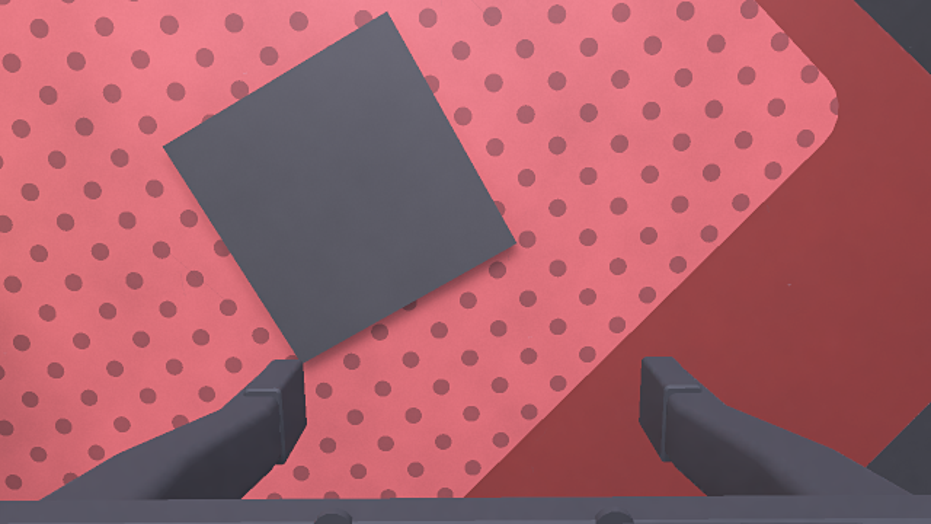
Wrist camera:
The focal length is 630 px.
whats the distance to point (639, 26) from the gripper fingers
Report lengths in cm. 17.6cm.
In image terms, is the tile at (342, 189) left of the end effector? Yep
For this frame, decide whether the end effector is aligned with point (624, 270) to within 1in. Nope
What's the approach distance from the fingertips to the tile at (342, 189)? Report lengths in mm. Estimated 118mm.
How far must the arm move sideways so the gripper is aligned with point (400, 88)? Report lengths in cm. 2.8cm to the left, approximately.
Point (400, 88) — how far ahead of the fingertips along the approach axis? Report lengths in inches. Around 4.7in forward.
